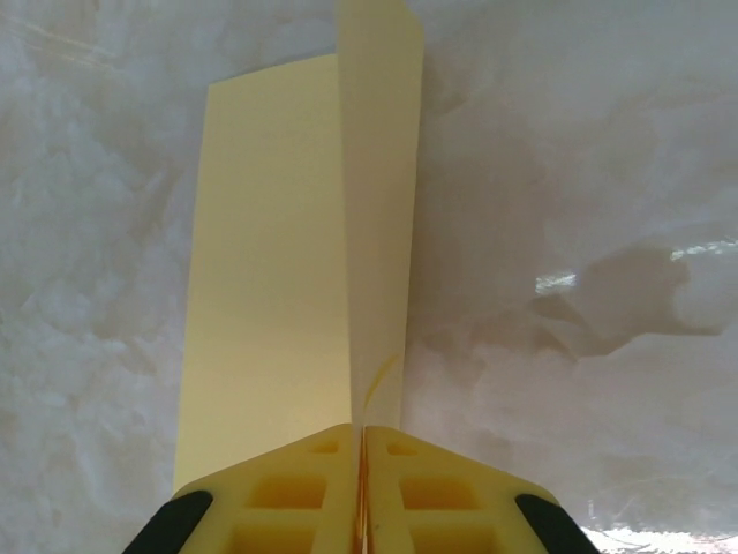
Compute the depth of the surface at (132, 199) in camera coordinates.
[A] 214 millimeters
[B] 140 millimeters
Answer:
[A] 214 millimeters
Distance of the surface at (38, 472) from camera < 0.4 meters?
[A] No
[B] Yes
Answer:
[B] Yes
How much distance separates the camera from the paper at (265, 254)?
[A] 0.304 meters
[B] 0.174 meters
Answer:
[B] 0.174 meters
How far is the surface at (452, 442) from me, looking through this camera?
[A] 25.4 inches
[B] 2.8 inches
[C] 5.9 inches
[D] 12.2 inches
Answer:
[C] 5.9 inches
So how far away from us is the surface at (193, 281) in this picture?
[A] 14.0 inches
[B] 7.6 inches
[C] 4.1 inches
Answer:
[B] 7.6 inches
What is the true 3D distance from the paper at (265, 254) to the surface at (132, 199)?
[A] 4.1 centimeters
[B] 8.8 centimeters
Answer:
[B] 8.8 centimeters
